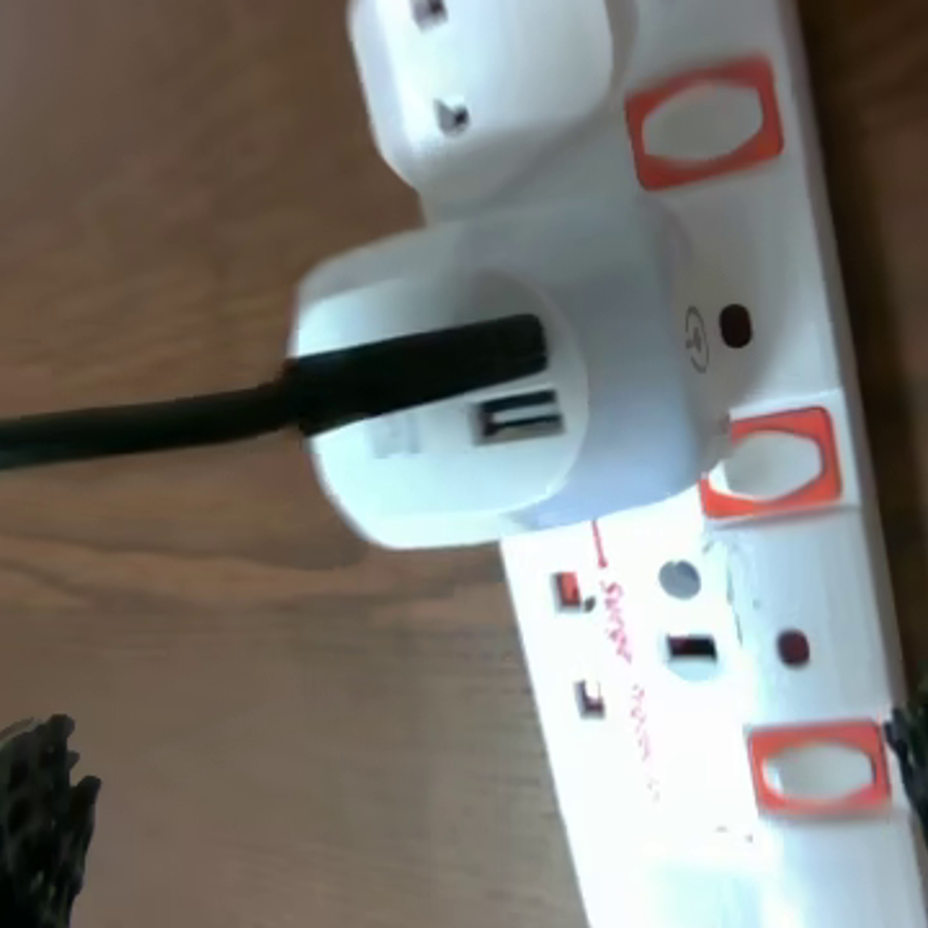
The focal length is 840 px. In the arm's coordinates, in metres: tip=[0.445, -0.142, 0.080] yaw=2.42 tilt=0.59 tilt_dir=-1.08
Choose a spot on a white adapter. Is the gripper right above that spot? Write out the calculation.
White adapter: at (491, 73)
Where the gripper would land: (658, 579)
Gap right in the picture ≈ -0.031 m
Gap up in the picture ≈ 0.086 m
Picture right, in the arm's axes = (cos(yaw), sin(yaw)) = (cos(2.42), sin(2.42)) = (-0.751, 0.661)
Picture up, in the arm's axes = (-sin(yaw), cos(yaw)) = (-0.661, -0.751)
Move = gap right × picture right + gap up × picture up = -0.031 × (-0.751, 0.661) + 0.086 × (-0.661, -0.751) = (-0.034, -0.085) m
Target = tip + move = (0.445, -0.142) + (-0.034, -0.085) = (0.411, -0.227) m
Distance to move = √((-0.034)² + (-0.085)²) = 0.092 m
Lined up (within 0.02 m)? 0.092 ≥ 0.02, so no
